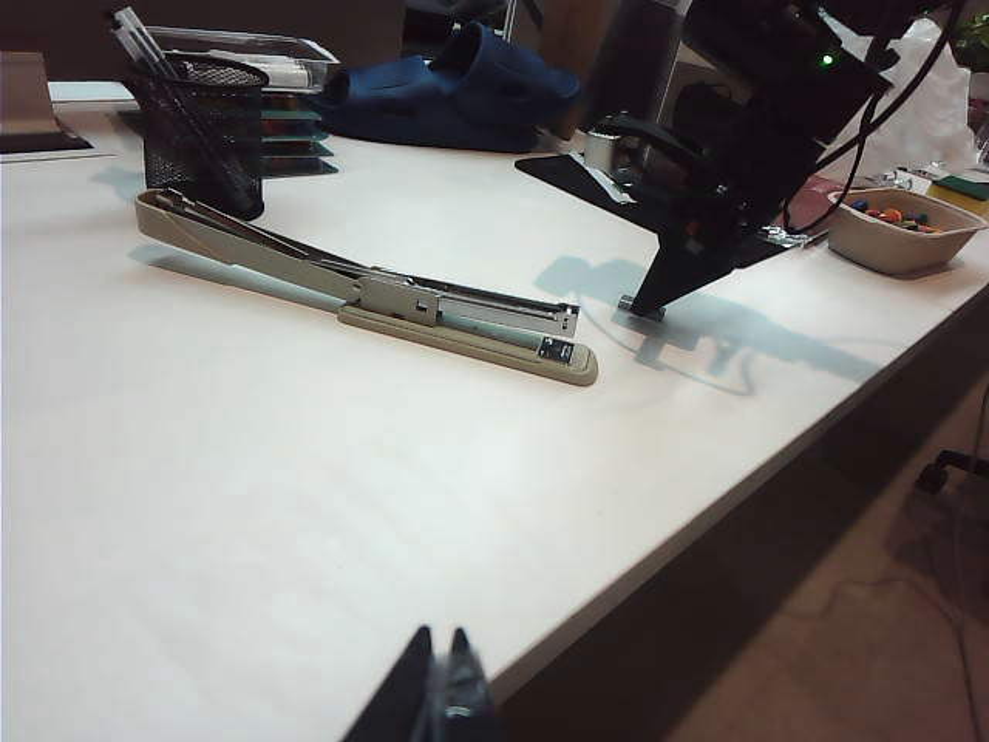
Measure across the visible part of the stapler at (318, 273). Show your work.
Actual size ≈ 28.9 cm
Edges: (138, 222), (592, 352)
Size in the image = √((592 − 138)² + (352 − 222)²) = 472 px
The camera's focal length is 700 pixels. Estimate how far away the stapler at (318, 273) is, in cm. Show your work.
Depth = focal length × actual size ÷ size in the image = 700 × 28.9 ÷ 472 = 42.9 cm
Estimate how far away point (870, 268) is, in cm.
69.2
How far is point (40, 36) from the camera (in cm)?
62.8
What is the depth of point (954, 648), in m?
1.252
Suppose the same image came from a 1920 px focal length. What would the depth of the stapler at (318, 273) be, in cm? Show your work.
Depth = focal length × actual size ÷ size in the image = 1920 × 28.9 ÷ 472 = 117.6 cm
